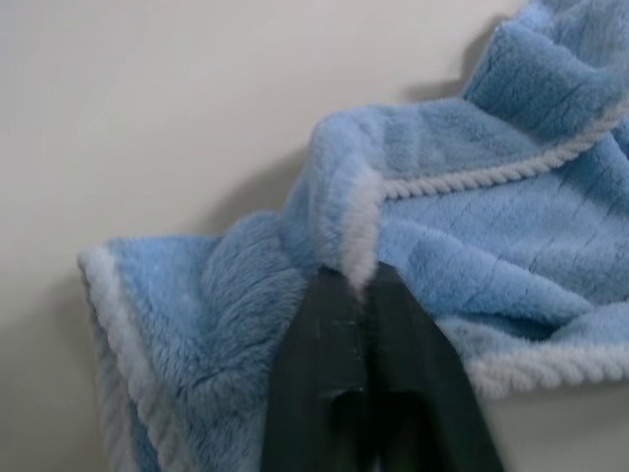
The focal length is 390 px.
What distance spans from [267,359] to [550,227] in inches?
3.80

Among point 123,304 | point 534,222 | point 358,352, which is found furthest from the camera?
point 534,222

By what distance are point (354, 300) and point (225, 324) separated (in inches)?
1.23

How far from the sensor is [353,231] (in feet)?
0.277

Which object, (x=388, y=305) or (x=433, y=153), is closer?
(x=388, y=305)

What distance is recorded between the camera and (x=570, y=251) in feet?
0.372

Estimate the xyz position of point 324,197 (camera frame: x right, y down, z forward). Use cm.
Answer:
(0.3, -0.9, 9.1)

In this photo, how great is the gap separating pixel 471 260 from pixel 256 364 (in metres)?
0.062

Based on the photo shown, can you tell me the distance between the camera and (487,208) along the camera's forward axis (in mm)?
120

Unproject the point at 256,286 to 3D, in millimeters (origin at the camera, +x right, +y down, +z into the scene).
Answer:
(-14, 12, 92)

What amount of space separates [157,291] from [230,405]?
3.3cm

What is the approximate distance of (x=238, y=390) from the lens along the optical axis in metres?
0.077

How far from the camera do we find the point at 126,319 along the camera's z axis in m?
0.084

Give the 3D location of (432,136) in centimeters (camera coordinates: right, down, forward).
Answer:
(4.1, -3.4, 13.1)

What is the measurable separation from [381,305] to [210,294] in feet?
0.151

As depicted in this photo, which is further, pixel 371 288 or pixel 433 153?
pixel 433 153

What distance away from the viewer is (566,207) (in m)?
0.123

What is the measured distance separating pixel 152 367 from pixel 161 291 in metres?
0.019

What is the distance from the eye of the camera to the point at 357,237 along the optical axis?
0.084 meters

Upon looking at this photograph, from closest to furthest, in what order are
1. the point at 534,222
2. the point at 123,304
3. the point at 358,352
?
the point at 358,352, the point at 123,304, the point at 534,222

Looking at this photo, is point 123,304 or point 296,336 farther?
point 123,304

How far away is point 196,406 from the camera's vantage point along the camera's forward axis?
0.078 meters

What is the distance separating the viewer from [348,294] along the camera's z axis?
0.243 feet
